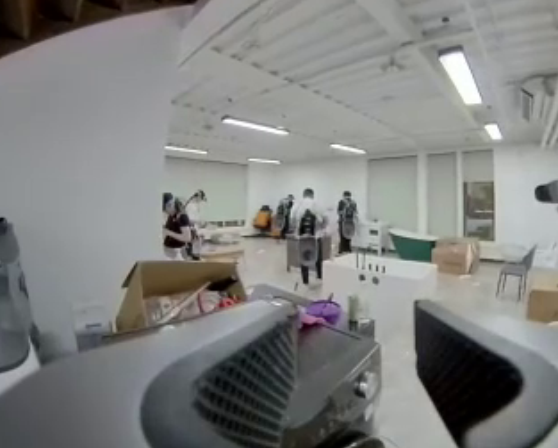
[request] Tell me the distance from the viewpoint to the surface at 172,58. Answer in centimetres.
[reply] ~156 centimetres
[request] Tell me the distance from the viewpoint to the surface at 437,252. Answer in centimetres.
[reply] ~448 centimetres
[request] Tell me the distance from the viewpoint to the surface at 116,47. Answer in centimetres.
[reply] ~128 centimetres
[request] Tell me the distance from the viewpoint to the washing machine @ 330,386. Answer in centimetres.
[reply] ~54 centimetres
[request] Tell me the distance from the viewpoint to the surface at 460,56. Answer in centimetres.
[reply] ~131 centimetres
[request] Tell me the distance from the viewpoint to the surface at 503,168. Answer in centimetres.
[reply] ~369 centimetres
